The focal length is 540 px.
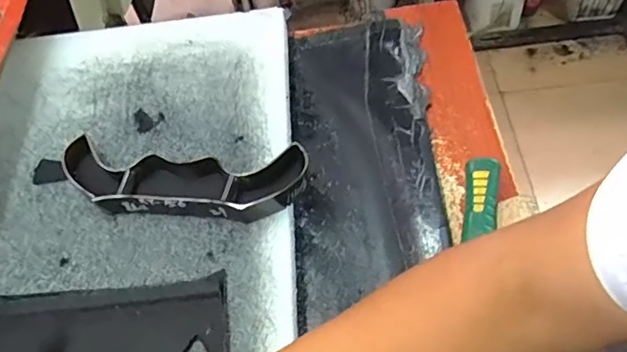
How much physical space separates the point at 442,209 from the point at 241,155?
20.7cm

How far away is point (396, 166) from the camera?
55.8 cm

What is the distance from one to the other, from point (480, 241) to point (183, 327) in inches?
9.93

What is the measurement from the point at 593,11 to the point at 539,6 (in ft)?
0.613

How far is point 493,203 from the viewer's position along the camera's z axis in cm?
48.7

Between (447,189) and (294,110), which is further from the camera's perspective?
(294,110)

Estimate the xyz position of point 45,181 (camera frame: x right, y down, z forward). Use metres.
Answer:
(-0.279, 0.006, 0.568)

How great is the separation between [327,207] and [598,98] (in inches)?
66.86

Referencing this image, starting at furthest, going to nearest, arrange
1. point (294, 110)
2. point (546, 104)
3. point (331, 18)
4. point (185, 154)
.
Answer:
1. point (331, 18)
2. point (546, 104)
3. point (294, 110)
4. point (185, 154)

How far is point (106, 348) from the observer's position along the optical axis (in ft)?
1.506

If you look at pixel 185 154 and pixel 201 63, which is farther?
pixel 201 63

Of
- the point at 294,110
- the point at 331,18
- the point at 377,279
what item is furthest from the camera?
the point at 331,18

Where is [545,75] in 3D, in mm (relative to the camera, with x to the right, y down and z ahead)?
(845, -365, 1984)

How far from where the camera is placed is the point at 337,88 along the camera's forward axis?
2.118ft

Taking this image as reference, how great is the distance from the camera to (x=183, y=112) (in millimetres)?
599

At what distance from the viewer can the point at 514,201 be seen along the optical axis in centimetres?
48.4

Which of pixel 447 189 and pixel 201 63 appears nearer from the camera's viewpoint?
pixel 447 189

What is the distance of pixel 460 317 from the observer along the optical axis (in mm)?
345

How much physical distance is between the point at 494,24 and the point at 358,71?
1.574m

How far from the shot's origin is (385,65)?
0.631m

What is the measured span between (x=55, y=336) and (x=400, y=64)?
0.447 meters

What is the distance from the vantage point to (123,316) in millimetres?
466

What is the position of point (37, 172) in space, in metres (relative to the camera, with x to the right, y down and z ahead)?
(-0.291, -0.004, 0.574)
